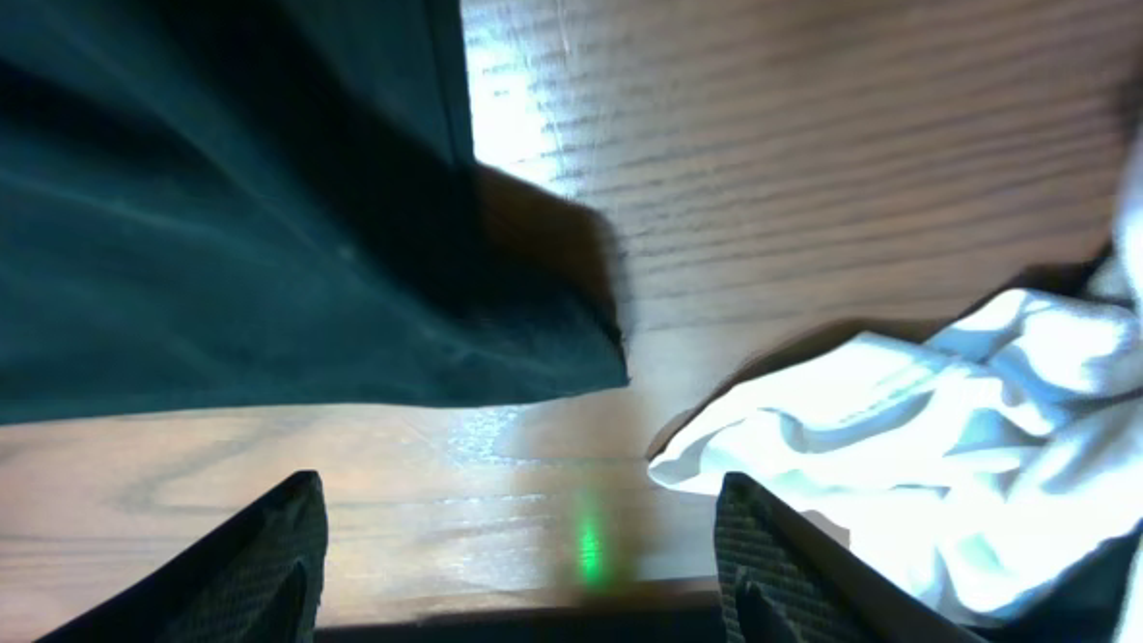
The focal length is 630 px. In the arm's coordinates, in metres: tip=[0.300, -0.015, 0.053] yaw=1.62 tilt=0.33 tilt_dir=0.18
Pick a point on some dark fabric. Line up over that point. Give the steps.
Dark fabric: pixel (197, 244)
Spot straight below the gripper: (507, 236)
Offset right in the image ≈ -0.072 m
Offset up in the image ≈ -0.001 m
Image right, in the arm's axes = (cos(yaw), sin(yaw)) = (cos(1.62), sin(1.62)) = (-0.049, 0.999)
Image up, in the arm's axes = (-sin(yaw), cos(yaw)) = (-0.999, -0.049)
Move = offset right × image right + offset up × image up = -0.072 × (-0.049, 0.999) + (-0.001) × (-0.999, -0.049) = (0.005, -0.072) m
New position = tip + move = (0.300, -0.015) + (0.005, -0.072) = (0.305, -0.087) m
Length of the move = √(0.005² + (-0.072)²) = 0.072 m
Lined up before moving (within 0.02 m)? 0.072 ≥ 0.02, so no
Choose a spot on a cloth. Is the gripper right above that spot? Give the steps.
Cloth: pixel (952, 441)
Spot straight below the gripper: (507, 236)
Offset right in the image ≈ 0.123 m
Offset up in the image ≈ -0.057 m
Image right, in the arm's axes = (cos(yaw), sin(yaw)) = (cos(1.62), sin(1.62)) = (-0.049, 0.999)
Image up, in the arm's axes = (-sin(yaw), cos(yaw)) = (-0.999, -0.049)
Move = offset right × image right + offset up × image up = 0.123 × (-0.049, 0.999) + (-0.057) × (-0.999, -0.049) = (0.051, 0.126) m
New position = tip + move = (0.300, -0.015) + (0.051, 0.126) = (0.351, 0.111) m
Length of the move = √(0.051² + 0.126²) = 0.136 m
Lined up (within 0.02 m)? 0.136 ≥ 0.02, so no
